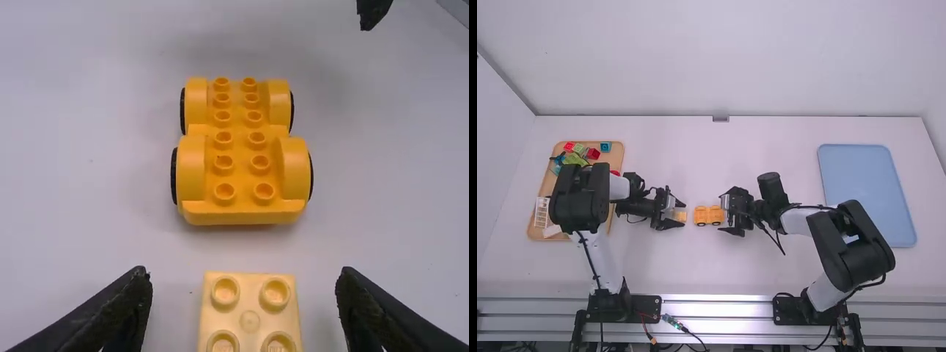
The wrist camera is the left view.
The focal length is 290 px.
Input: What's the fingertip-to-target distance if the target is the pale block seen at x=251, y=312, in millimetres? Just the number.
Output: 10
